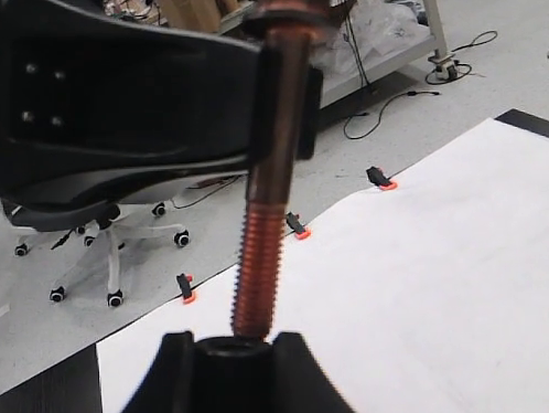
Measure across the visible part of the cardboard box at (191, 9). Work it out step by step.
Actual size ≈ 20.5 cm
Opposite edges: (168, 19), (214, 0)
Apparent size = √((214 − 168)² + (19 − 0)²) = 50 px
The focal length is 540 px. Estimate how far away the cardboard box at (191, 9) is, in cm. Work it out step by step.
Distance = focal length × actual size ÷ apparent size = 540 × 20.5 ÷ 50 = 221.4 cm
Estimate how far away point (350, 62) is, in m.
2.539
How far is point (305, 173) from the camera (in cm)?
241.1
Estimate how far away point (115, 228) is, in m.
2.631
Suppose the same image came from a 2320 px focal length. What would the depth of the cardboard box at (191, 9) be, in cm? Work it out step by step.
Distance = focal length × actual size ÷ apparent size = 2320 × 20.5 ÷ 50 = 951.2 cm
